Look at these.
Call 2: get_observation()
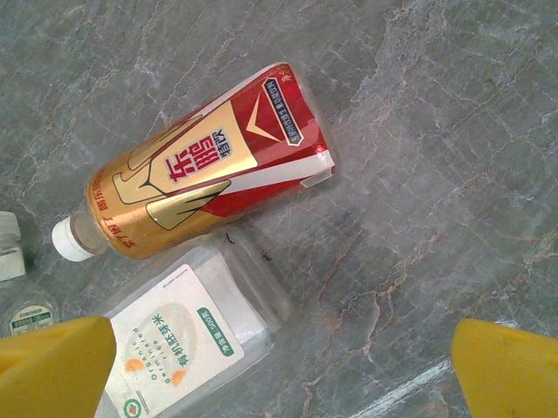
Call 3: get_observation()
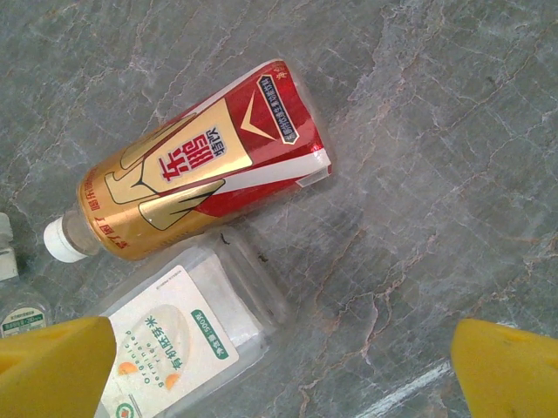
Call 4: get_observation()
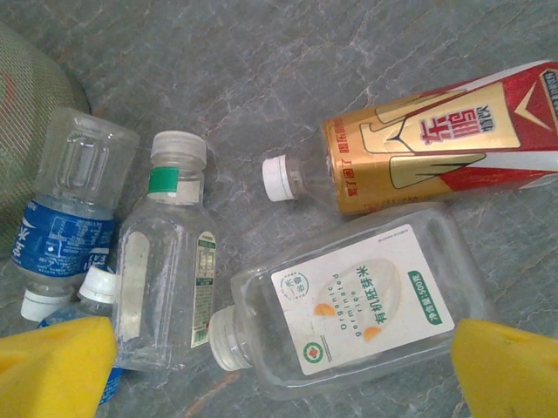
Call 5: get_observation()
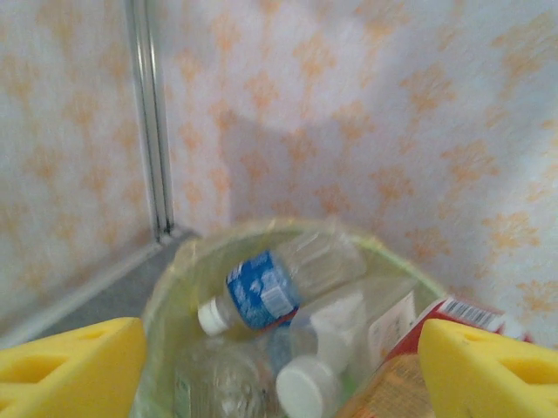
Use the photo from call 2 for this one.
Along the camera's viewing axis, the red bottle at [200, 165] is 17.9 cm out.
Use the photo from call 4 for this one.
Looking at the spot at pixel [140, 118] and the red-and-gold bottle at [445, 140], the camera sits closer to the red-and-gold bottle at [445, 140].
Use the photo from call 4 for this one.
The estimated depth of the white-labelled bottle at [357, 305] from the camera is 19.3 cm.
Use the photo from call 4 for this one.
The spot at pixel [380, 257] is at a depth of 19.3 cm.
